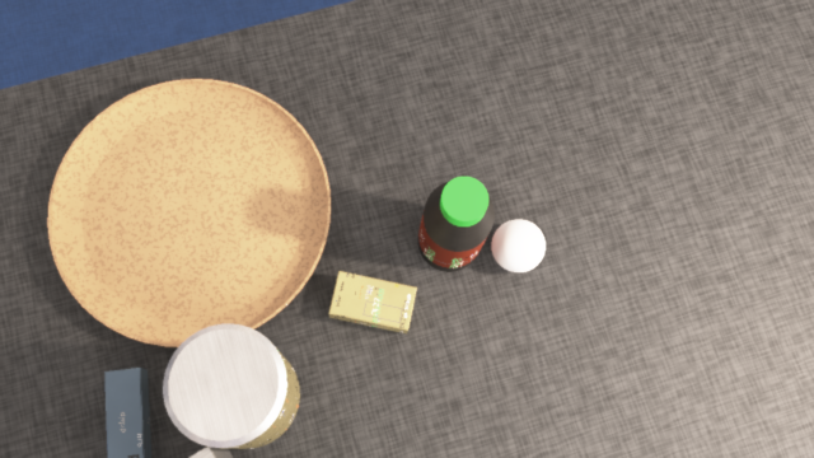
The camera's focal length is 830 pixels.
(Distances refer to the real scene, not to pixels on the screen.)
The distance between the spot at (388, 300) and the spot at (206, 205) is 15.9 cm.
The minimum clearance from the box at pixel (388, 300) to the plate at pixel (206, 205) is 1.7 cm.
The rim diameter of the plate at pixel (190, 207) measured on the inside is 20.5 cm.
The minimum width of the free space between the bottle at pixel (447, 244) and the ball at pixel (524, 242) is 0.7 cm.
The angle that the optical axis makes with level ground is 75 degrees.
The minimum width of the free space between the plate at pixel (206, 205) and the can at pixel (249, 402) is 0.4 cm.
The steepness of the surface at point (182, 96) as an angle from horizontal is 27 degrees.
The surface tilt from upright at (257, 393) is 90 degrees.
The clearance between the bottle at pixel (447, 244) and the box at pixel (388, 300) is 2.3 cm.
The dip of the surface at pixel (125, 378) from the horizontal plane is 0 degrees.
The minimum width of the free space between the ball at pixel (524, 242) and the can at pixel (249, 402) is 16.9 cm.
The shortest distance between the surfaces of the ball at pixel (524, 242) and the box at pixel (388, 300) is 6.3 cm.
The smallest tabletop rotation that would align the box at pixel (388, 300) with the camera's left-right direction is 12 degrees.
